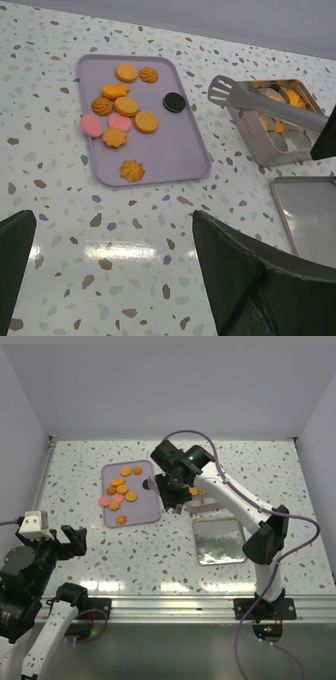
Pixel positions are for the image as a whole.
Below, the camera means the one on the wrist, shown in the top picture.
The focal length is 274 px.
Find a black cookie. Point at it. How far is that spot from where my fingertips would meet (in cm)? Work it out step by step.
Where the fingertips would meet: at (112, 215), depth: about 14.8 cm
Black cookie: at (173, 102), depth: about 56.2 cm
Ahead = object depth - fingertip depth = 56.2 - 14.8 = 41.4 cm
Right of the fingertips: about 10.3 cm
Down from the fingertips: about -16.4 cm
Total distance = sqrt(ahead^2 + right^2 + down^2) = sqrt(41.4^2 + 10.3^2 + (-16.4)^2) = 45.7 cm
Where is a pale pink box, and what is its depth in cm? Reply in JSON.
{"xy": [257, 136], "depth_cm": 54.0}
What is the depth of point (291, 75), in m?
0.723
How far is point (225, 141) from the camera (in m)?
0.562
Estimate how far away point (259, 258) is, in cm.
8.1
